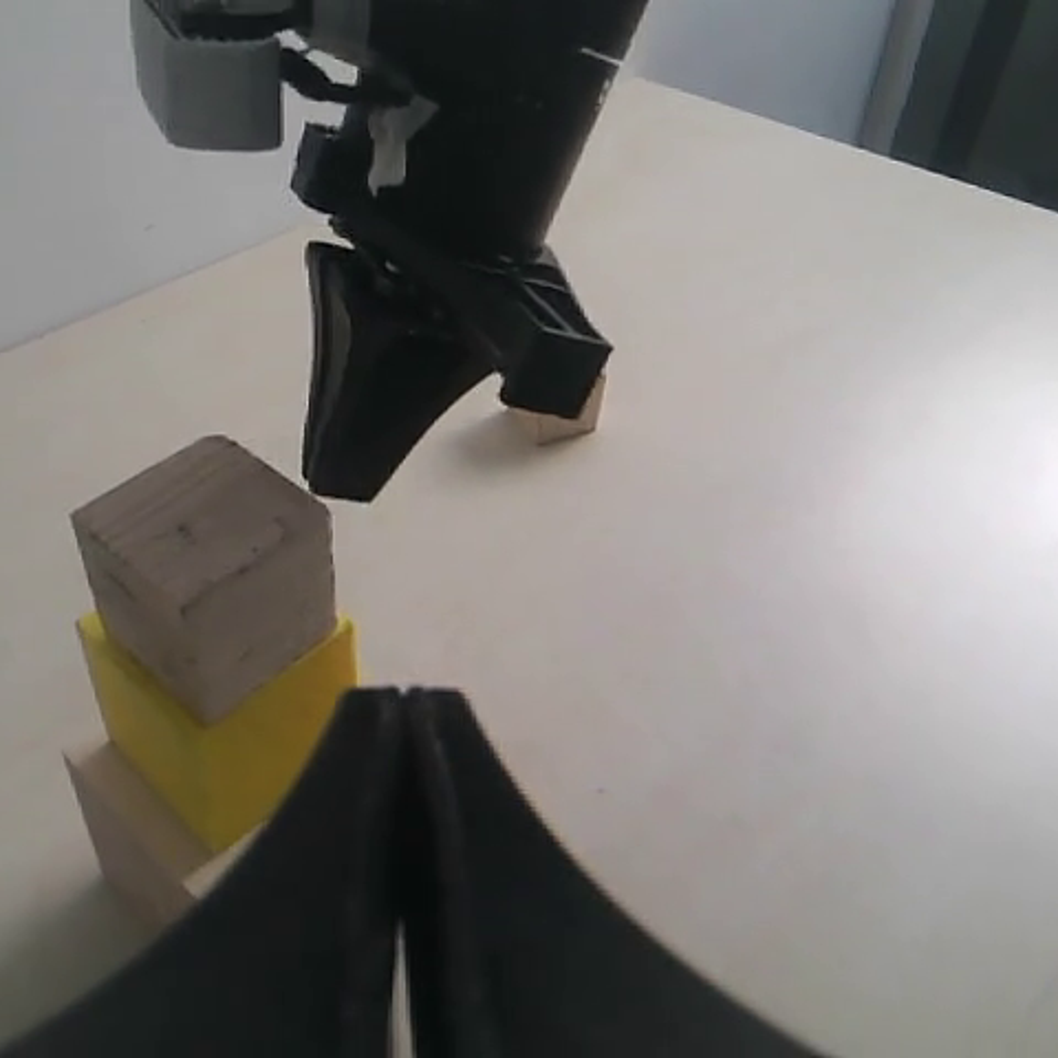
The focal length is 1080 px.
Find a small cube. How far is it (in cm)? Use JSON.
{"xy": [208, 552], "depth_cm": 27.6}
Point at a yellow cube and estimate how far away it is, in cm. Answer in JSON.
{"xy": [221, 772], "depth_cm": 31.3}
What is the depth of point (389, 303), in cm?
29.7
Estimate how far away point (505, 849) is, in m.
0.083
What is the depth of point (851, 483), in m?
0.592
